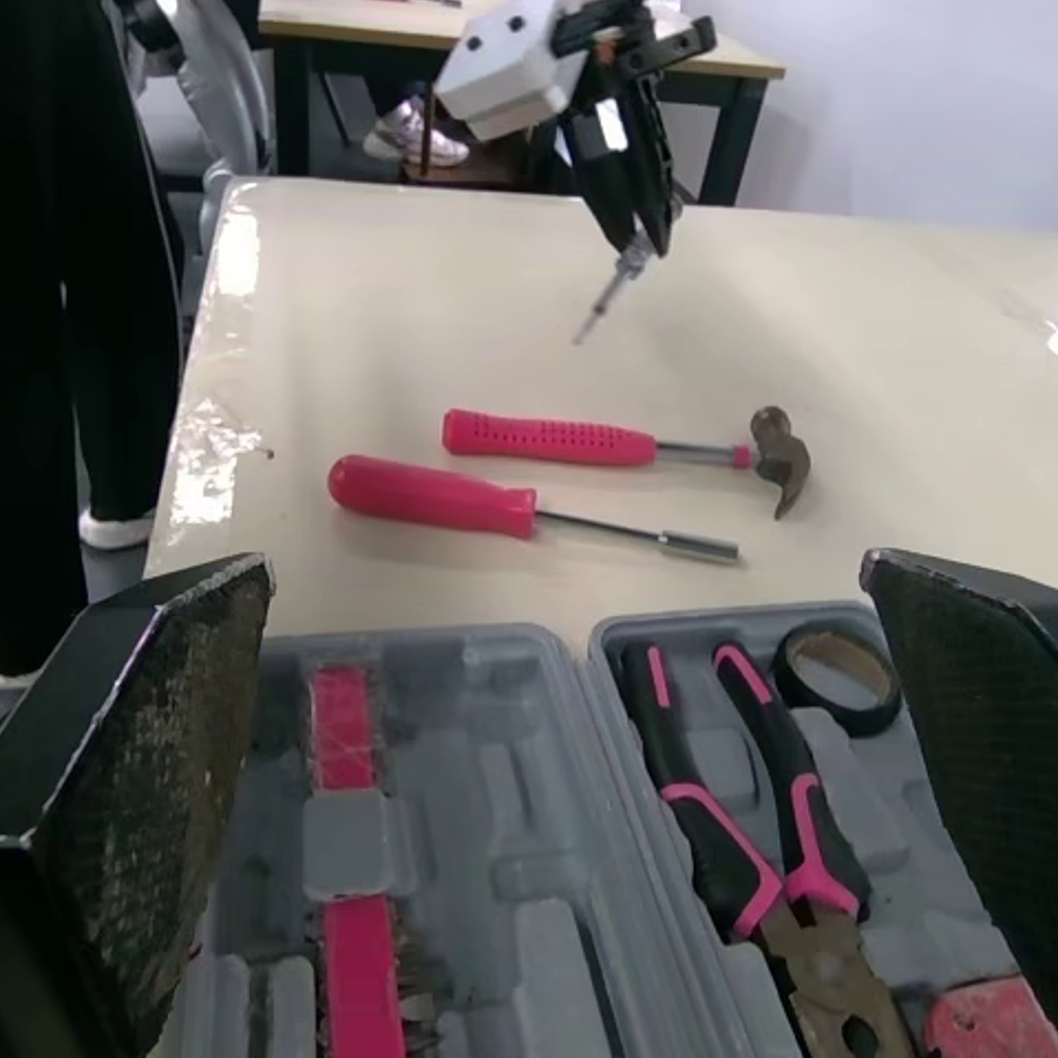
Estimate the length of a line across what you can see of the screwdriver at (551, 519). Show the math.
Actual size ≈ 17.4 cm
Edge pixels: (329, 478), (739, 554)
Apparent size = √((739 − 329)² + (554 − 478)²) = 417 px
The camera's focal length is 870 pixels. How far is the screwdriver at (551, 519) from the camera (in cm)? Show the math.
Depth = focal length × actual size / apparent size = 870 × 17.4 / 417 = 36.3 cm
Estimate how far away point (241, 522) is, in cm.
35.3
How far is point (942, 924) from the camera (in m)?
0.23
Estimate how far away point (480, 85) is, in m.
0.35
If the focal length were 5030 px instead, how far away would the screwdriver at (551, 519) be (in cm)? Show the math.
Depth = focal length × actual size / apparent size = 5030 × 17.4 / 417 = 209.9 cm
